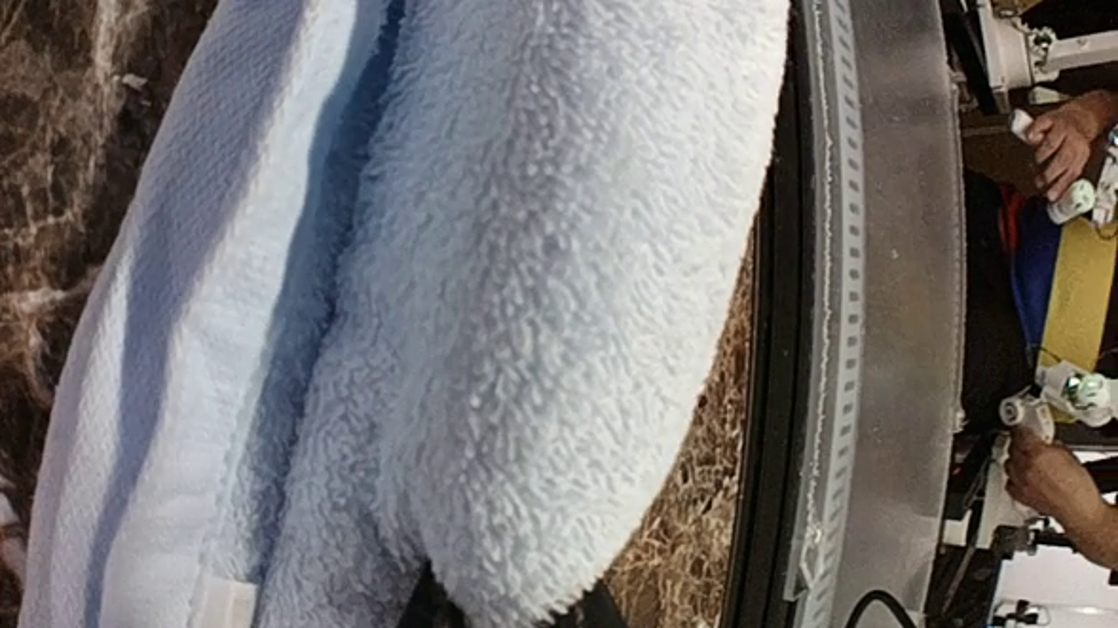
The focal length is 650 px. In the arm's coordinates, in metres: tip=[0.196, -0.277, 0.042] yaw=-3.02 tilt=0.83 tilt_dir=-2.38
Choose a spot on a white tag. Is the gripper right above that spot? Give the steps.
White tag: pixel (230, 604)
Where the gripper would land: (395, 522)
Gap right in the picture ≈ -0.038 m
Gap up in the picture ≈ 0.000 m
Picture right, in the arm's axes = (cos(yaw), sin(yaw)) = (cos(-3.02), sin(-3.02)) = (-0.993, -0.121)
Picture up, in the arm's axes = (-sin(yaw), cos(yaw)) = (0.121, -0.993)
Move = gap right · picture right + gap up · picture up = -0.038 · (-0.993, -0.121) + 0.000 · (0.121, -0.993) = (0.038, 0.005) m
Goal = tip + move = (0.196, -0.277) + (0.038, 0.005) = (0.234, -0.272) m
Length of the move = √(0.038² + 0.005²) = 0.038 m
Lined up (within 0.02 m)? 0.038 ≥ 0.02, so no
